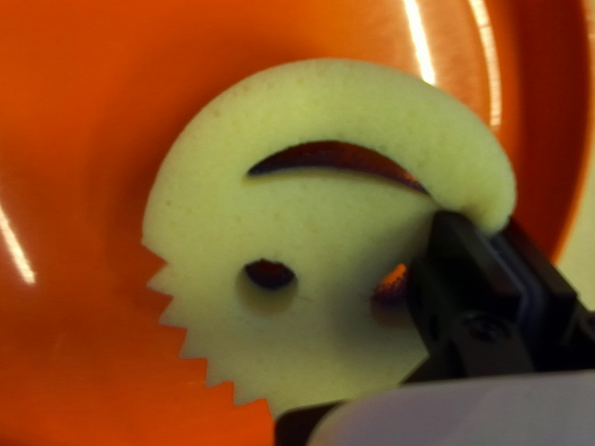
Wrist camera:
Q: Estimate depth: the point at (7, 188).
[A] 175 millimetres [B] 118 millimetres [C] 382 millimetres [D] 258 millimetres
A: [A]
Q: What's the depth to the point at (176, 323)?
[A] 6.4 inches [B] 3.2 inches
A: [A]
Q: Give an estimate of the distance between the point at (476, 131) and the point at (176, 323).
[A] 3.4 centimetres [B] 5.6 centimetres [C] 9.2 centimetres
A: [C]
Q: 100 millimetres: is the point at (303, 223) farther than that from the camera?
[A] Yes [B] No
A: [A]
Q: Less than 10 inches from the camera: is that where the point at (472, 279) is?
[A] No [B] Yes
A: [B]
